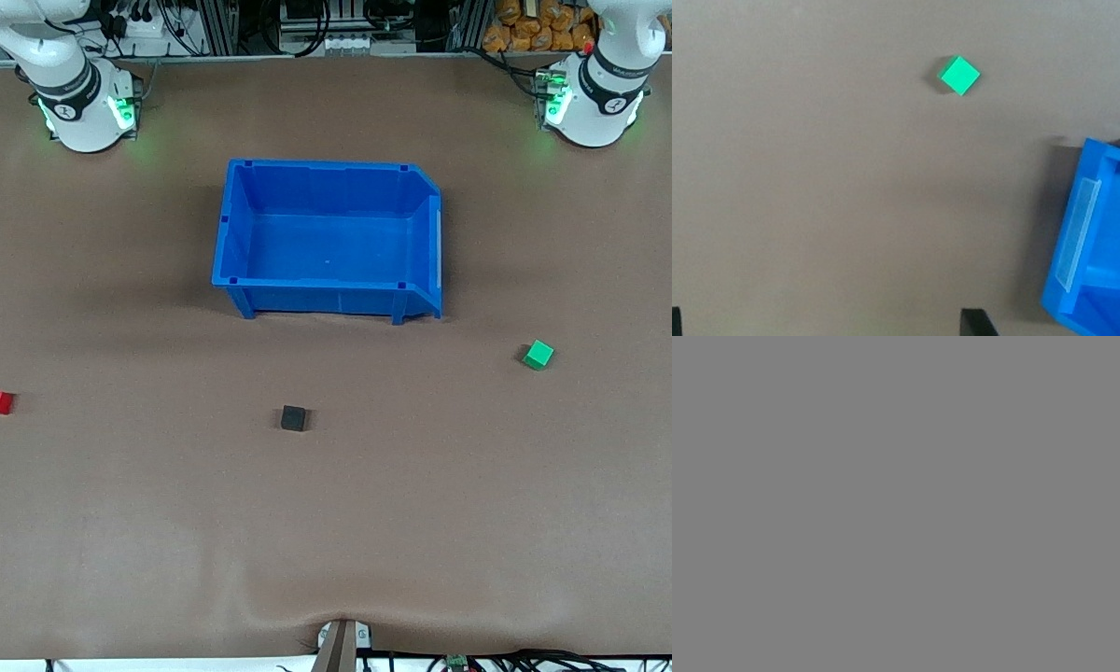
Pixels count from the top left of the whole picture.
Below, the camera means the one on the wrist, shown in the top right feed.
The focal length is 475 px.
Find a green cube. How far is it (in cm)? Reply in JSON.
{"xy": [959, 76], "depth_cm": 57.9}
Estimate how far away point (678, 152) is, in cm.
63.2
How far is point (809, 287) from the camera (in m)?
0.676
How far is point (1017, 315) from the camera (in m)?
0.678
